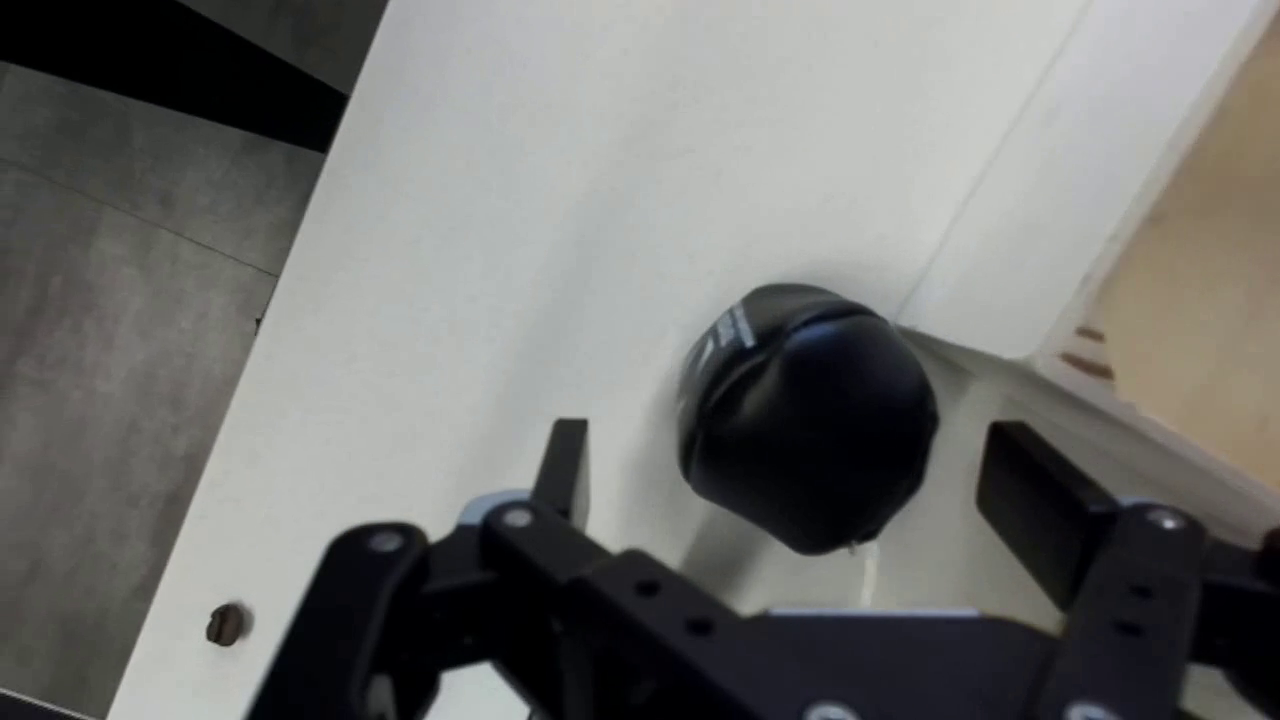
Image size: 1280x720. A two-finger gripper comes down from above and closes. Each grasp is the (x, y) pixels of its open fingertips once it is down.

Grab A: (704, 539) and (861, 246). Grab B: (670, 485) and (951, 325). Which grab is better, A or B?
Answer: A

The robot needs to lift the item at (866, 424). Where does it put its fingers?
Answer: [[735, 530], [832, 263]]

